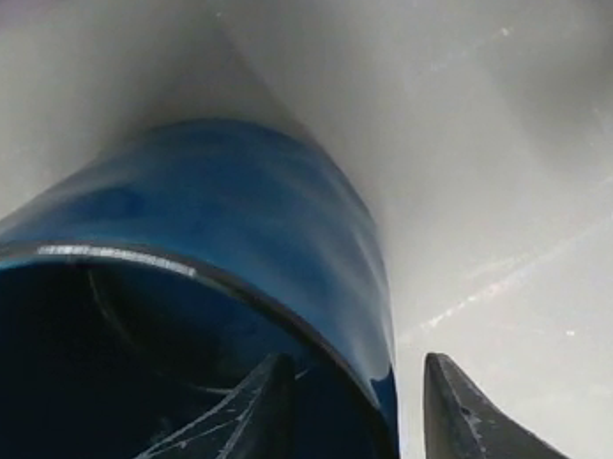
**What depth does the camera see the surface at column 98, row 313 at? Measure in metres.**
0.193 metres

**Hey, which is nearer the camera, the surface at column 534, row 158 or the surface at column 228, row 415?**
The surface at column 228, row 415

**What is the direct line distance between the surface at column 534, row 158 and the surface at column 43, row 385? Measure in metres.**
0.128 metres

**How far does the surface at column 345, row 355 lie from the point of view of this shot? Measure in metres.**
0.100 metres

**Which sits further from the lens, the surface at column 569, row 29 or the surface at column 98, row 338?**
The surface at column 98, row 338

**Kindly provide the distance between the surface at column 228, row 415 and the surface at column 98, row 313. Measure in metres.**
0.098 metres

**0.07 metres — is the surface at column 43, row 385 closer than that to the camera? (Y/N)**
N

